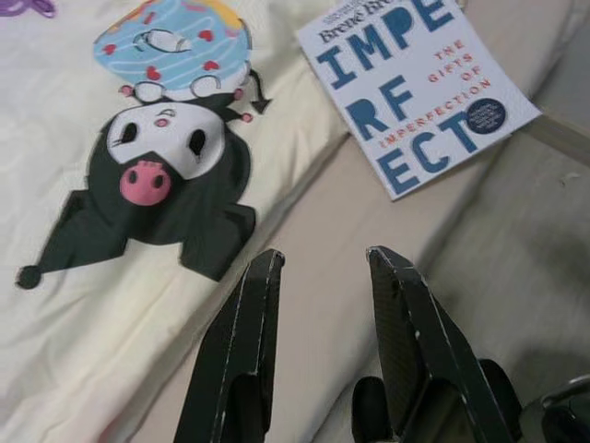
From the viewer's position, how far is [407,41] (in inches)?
13.87

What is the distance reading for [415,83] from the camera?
1.140 ft

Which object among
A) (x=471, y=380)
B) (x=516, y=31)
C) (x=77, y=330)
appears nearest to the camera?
(x=471, y=380)

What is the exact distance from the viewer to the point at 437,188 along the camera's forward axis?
0.35 m

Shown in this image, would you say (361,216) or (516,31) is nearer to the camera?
(361,216)

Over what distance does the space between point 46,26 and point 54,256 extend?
234mm

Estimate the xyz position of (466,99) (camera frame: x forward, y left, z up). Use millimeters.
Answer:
(338, -152, 103)

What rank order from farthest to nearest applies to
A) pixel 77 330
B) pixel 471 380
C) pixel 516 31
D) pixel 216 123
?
pixel 516 31 → pixel 216 123 → pixel 77 330 → pixel 471 380

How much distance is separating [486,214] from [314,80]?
0.62 metres

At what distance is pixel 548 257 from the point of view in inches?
30.92

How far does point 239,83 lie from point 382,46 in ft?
0.46

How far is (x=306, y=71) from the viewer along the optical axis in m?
0.36

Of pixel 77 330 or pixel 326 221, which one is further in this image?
pixel 326 221

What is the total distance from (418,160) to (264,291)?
11.43 inches

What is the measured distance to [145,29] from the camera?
0.35m

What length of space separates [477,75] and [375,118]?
0.321ft

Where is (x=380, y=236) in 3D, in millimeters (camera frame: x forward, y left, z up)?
(340, -75, -20)

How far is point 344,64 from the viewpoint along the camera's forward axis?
1.177 ft

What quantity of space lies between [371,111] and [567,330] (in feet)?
2.15

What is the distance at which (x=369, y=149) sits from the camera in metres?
0.35

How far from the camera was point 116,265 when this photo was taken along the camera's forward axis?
0.29 metres

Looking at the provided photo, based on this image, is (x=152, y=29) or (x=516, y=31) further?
(x=516, y=31)

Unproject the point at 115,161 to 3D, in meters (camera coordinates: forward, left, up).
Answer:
(0.308, 0.149, 0.043)
